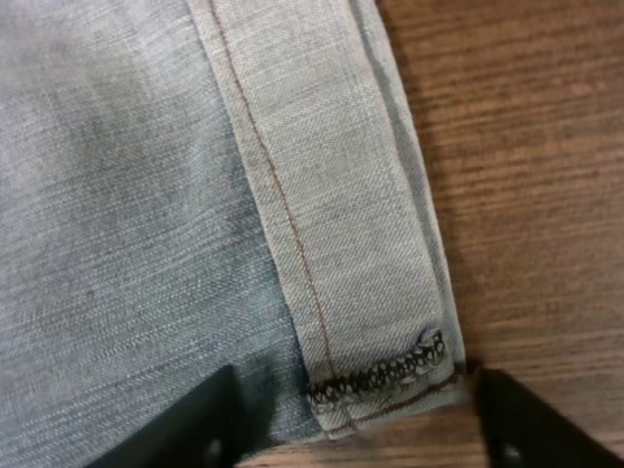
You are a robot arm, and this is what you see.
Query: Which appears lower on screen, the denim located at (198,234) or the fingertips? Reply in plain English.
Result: The fingertips are lower in the picture.
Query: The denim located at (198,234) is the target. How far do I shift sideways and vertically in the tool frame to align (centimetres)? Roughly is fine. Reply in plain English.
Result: You'd move 4 centimetres left and 3 centimetres up.
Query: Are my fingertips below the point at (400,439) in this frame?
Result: No.
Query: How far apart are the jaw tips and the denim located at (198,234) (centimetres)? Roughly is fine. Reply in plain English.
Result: Distance is 5 centimetres.
